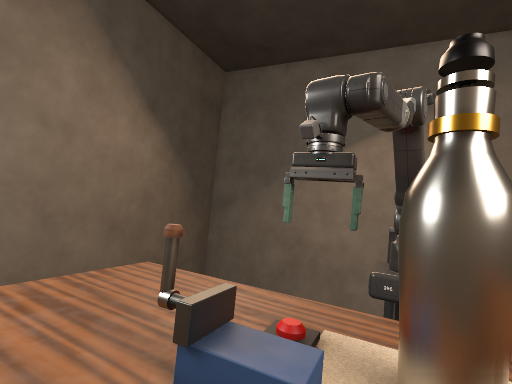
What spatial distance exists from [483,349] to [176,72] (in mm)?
2736

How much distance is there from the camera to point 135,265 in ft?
3.06

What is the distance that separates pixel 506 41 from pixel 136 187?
3.06 m

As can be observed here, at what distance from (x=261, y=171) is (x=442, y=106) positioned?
257.2 centimetres

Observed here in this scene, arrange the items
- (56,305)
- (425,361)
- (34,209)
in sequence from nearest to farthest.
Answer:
(425,361) < (56,305) < (34,209)

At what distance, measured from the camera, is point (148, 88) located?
226.5 cm

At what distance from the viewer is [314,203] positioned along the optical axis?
2.65 meters

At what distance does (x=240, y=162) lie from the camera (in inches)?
119.86

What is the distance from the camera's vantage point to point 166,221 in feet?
8.33

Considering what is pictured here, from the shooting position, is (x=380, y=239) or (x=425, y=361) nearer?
(x=425, y=361)

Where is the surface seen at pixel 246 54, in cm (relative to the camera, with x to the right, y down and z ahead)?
(-9.6, -138.3, 282.2)

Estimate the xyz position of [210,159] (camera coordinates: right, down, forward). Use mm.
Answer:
(-500, -357, 3083)

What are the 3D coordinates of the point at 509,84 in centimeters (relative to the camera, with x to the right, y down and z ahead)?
(189.5, -80.3, 209.7)

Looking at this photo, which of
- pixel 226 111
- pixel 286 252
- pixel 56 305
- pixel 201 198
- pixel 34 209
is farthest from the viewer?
pixel 226 111

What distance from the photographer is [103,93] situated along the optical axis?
192.4 centimetres

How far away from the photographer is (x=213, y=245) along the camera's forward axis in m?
3.10

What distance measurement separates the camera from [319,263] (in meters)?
2.58

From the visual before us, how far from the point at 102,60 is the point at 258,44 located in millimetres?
1378

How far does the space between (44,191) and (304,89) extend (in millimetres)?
2313

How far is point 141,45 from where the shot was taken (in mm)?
2178

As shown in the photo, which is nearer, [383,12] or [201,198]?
[383,12]

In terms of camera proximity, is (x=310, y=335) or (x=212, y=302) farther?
(x=310, y=335)

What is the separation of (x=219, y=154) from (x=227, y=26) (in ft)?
4.16
